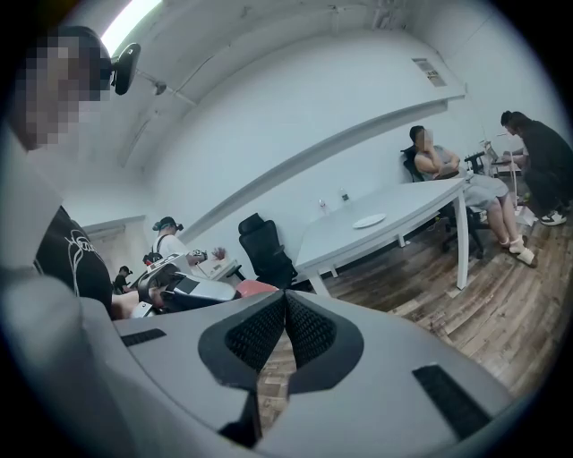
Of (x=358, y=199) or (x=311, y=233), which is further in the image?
(x=358, y=199)

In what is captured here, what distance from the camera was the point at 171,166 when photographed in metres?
1.552

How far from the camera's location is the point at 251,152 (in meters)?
1.338

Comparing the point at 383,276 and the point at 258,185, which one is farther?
the point at 258,185

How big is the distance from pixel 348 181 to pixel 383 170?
17.29 inches

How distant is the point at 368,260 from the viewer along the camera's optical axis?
1511 millimetres

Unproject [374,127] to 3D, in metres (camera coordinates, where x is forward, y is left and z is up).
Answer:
(1.167, -0.983, 1.132)

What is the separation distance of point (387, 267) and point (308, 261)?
116.5cm

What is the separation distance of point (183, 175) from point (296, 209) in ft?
5.401

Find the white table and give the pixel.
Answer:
[421, 201]

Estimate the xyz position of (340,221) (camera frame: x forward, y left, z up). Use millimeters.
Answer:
(936, -381, 44)

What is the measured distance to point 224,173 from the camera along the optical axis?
4.726 feet

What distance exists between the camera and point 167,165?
156.1 cm

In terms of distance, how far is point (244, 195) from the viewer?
1576 mm

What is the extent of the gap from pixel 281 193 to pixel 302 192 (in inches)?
9.15

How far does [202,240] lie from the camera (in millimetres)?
1828

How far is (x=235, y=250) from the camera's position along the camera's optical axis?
1765 millimetres

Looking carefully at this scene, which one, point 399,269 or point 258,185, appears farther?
point 258,185

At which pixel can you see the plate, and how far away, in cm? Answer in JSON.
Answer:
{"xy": [367, 221], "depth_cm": 64.6}
